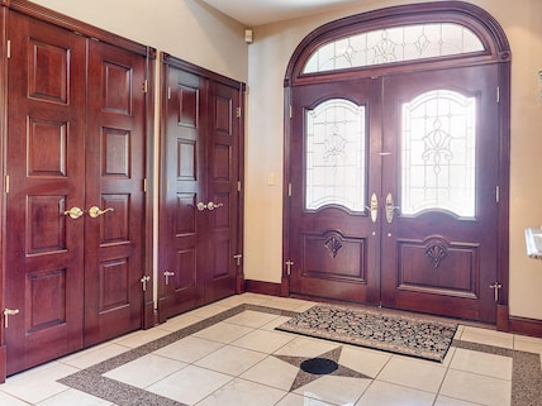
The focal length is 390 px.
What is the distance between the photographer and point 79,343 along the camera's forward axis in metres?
2.92

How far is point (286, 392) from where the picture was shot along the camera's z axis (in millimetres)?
2260

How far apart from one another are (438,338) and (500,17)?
2.62 meters

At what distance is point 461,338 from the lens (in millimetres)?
2904

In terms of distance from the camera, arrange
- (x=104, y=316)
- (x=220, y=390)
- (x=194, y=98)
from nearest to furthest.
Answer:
(x=220, y=390) < (x=104, y=316) < (x=194, y=98)

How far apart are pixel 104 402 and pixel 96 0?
2589mm

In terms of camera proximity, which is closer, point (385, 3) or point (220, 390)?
point (220, 390)

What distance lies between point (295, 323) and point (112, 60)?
249cm

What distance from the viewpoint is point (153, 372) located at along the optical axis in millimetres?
2596

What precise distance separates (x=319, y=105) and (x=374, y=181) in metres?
0.97

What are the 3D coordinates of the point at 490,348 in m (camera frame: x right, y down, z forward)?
(1.58, 1.05, 2.70)

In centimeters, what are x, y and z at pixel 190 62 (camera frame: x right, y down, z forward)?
(-71, -128, 363)

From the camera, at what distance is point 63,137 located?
273cm

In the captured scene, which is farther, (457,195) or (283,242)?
(283,242)

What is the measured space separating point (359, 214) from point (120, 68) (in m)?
2.34

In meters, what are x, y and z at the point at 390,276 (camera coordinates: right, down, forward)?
(1.11, 0.67, 3.54)

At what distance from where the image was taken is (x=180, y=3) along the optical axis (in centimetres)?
350

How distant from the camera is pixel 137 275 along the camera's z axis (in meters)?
3.28

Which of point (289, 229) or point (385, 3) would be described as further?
point (289, 229)

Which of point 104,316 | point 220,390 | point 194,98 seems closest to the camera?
point 220,390

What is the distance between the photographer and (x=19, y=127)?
2512mm

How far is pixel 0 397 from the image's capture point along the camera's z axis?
93.4 inches

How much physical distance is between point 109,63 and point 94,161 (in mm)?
724
